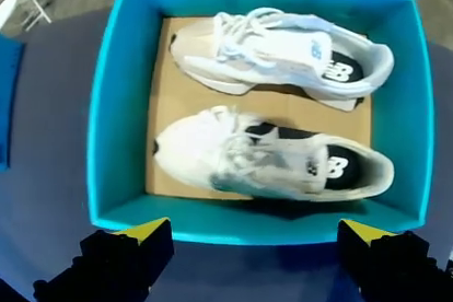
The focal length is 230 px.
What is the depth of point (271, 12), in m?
0.238
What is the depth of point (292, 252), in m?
0.337
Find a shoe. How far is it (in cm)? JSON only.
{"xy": [220, 149], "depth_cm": 24.5}
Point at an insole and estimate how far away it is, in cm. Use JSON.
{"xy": [344, 69], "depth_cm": 30.0}
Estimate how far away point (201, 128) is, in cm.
25.3
